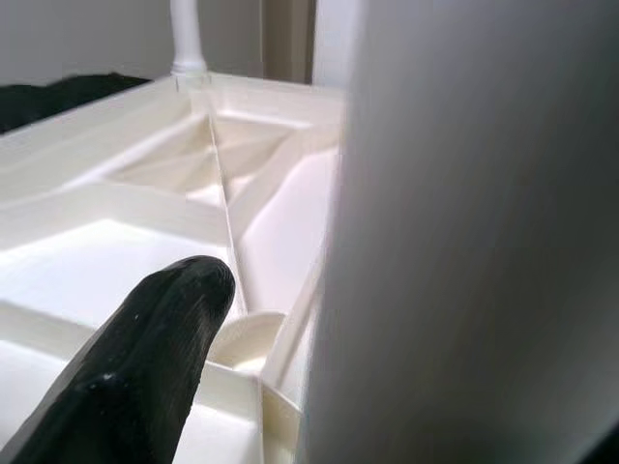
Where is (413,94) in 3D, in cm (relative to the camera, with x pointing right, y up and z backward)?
(1.1, 1.5, -4.3)

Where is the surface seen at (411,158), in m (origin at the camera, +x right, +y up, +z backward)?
(0.012, 0.008, -0.047)

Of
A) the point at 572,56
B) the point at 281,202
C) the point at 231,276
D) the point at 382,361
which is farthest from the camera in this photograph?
the point at 281,202

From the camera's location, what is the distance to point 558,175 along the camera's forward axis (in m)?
0.043

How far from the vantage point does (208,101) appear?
1.519 feet

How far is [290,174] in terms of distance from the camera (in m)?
0.353

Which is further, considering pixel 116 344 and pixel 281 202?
pixel 281 202

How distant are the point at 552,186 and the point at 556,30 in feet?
0.053

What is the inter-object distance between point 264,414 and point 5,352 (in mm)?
120

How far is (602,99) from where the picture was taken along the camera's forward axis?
39 mm

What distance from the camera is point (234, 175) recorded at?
1.094 feet

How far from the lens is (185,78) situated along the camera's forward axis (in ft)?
1.512

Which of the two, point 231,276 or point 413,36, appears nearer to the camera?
point 413,36

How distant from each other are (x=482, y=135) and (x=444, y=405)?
4.3cm

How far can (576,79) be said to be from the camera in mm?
39

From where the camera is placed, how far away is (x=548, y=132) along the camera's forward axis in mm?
42

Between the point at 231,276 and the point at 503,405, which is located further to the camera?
the point at 231,276

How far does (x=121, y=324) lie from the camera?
0.066 meters

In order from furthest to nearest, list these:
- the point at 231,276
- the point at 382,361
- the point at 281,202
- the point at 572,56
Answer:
the point at 281,202 → the point at 231,276 → the point at 382,361 → the point at 572,56

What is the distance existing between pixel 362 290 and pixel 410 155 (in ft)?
0.065

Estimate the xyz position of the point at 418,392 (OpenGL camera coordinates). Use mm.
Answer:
(17, -26, -62)

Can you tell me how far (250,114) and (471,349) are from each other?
1.429ft

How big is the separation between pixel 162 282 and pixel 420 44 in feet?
0.211
